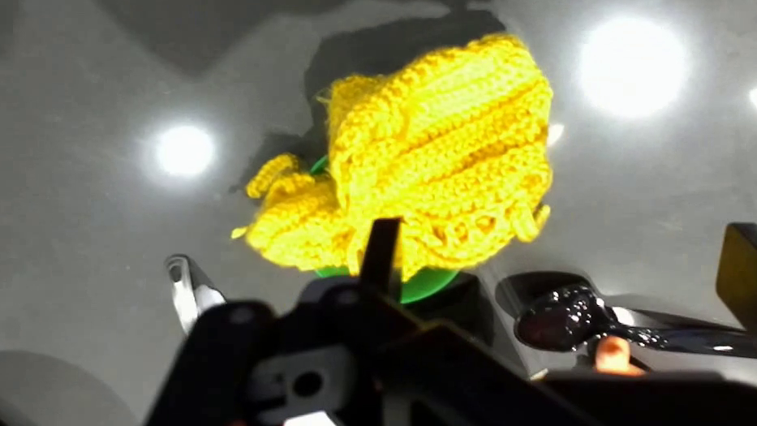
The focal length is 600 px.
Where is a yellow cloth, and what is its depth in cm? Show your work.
Position in the image: (438, 126)
Endpoints: (258, 212), (547, 132)
Apparent span = √((547 - 258)² + (212 - 132)²) = 300 px
True span ≈ 18.3 cm
Depth = focal length × true span / apparent span = 600 × 18.3 / 300 = 36.6 cm
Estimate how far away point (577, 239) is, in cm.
43.9
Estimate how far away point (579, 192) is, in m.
0.426
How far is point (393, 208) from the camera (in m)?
0.345
